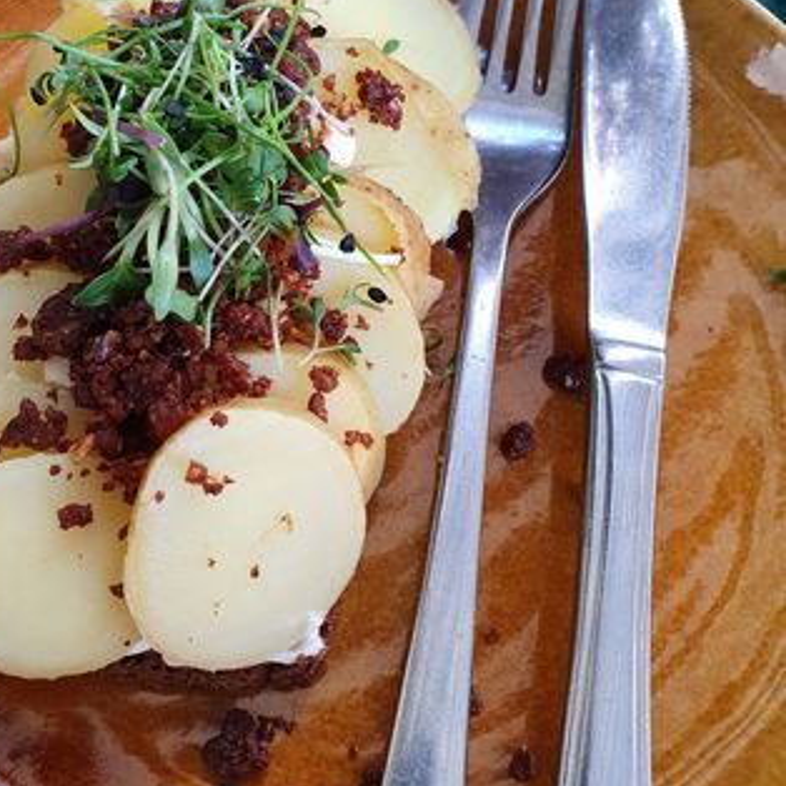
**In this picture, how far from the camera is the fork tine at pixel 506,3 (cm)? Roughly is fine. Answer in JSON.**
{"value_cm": 50}

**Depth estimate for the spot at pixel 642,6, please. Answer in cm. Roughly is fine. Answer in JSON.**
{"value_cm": 49}

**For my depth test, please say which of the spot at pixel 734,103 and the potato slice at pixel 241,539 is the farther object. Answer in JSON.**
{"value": "spot at pixel 734,103"}

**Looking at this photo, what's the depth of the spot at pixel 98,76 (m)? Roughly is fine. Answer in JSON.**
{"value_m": 0.42}

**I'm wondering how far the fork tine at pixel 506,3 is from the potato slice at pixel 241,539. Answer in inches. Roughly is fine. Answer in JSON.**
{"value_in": 7}

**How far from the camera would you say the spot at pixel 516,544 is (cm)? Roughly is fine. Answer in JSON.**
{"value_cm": 43}

